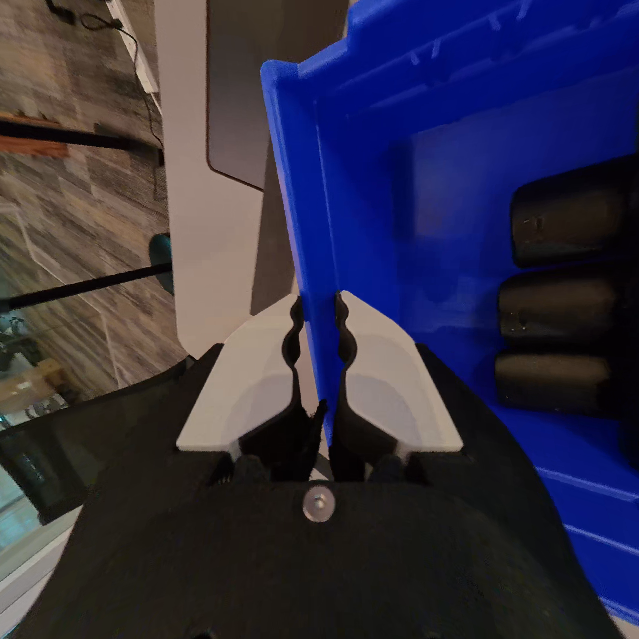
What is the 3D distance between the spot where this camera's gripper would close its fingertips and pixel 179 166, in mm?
246

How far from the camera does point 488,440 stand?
0.063 meters

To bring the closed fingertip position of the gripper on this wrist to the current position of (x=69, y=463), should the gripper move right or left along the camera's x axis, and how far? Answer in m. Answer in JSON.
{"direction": "left", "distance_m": 0.727}

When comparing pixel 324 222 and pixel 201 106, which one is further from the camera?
pixel 201 106

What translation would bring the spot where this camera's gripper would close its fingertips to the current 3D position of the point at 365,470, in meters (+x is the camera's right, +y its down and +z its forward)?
(0.027, 0.102, 0.019)

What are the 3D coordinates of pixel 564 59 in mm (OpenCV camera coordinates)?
(98, -104, 107)

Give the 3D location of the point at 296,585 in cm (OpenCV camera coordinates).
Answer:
(-0.3, 4.0, 4.0)

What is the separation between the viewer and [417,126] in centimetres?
15.2

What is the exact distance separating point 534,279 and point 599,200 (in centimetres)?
4.0

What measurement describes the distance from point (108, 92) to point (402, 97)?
198.9 cm

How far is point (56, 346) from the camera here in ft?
12.888

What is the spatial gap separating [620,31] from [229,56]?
0.230 metres

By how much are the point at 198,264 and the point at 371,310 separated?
0.901ft

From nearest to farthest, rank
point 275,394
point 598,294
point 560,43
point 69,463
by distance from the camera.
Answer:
1. point 275,394
2. point 560,43
3. point 598,294
4. point 69,463

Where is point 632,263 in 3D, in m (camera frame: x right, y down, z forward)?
(0.133, -0.024, 0.113)

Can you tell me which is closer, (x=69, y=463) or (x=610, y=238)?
(x=610, y=238)

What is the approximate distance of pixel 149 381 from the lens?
780 millimetres

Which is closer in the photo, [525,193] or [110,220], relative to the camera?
[525,193]

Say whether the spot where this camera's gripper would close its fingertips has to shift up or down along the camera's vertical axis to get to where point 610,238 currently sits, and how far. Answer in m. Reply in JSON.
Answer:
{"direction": "up", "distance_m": 0.024}

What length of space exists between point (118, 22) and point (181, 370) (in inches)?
47.46

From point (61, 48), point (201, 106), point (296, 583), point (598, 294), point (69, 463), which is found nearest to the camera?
point (296, 583)

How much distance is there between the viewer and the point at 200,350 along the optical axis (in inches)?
15.54

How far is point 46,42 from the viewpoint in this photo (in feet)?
4.870

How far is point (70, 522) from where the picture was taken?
3.441m

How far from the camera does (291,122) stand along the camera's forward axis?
0.375 ft

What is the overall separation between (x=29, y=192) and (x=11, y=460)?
9.462 ft

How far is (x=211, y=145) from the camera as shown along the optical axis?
0.807 ft
